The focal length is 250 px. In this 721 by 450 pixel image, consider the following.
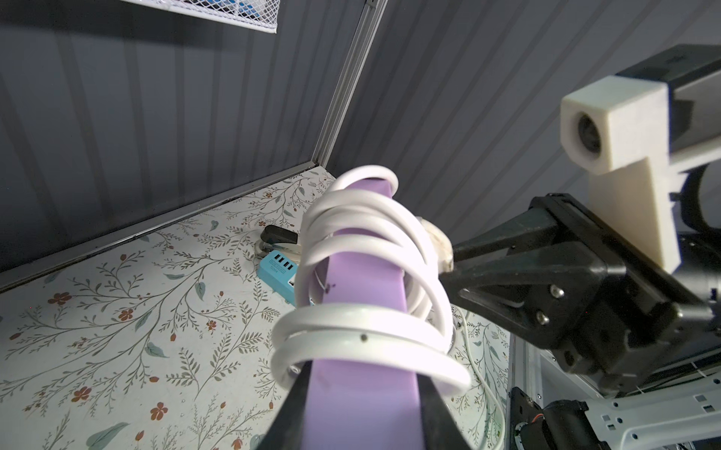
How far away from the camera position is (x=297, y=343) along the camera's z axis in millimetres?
71

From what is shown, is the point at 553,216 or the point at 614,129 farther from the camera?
the point at 553,216

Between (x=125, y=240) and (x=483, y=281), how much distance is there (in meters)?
0.527

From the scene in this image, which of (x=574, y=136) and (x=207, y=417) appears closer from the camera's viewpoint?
(x=574, y=136)

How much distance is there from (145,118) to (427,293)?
45.8 cm

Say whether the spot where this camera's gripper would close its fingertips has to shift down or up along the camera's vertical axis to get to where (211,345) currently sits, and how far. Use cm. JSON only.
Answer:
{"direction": "down", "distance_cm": 11.3}

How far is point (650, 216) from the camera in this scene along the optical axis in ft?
0.369

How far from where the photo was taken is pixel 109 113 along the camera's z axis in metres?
0.326

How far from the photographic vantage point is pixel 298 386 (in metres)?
0.065

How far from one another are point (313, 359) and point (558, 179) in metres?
0.660

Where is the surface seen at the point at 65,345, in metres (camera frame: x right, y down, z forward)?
(-0.355, 0.136, 0.303)

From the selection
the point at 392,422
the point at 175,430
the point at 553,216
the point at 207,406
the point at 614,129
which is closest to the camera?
the point at 392,422

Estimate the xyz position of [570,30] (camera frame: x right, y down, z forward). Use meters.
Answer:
(0.380, -0.329, 0.455)

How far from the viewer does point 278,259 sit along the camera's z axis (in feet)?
1.545

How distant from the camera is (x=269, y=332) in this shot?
412 millimetres

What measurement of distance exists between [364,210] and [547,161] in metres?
0.599

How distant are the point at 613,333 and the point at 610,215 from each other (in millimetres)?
58

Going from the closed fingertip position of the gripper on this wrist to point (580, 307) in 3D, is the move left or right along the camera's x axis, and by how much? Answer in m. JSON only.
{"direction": "right", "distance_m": 0.117}

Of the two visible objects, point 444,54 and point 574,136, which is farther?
point 444,54

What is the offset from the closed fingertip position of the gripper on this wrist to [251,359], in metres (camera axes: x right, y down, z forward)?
(-0.163, 0.137, 0.281)

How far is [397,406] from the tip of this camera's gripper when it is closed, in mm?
34

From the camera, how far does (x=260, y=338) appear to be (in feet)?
1.314

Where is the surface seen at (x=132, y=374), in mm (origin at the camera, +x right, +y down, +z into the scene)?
(-282, 174, 312)

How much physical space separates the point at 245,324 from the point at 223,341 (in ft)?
0.122

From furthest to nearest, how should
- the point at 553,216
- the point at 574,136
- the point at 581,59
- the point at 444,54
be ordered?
the point at 444,54, the point at 581,59, the point at 553,216, the point at 574,136

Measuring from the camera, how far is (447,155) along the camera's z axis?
640 millimetres

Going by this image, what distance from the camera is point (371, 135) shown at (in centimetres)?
72.2
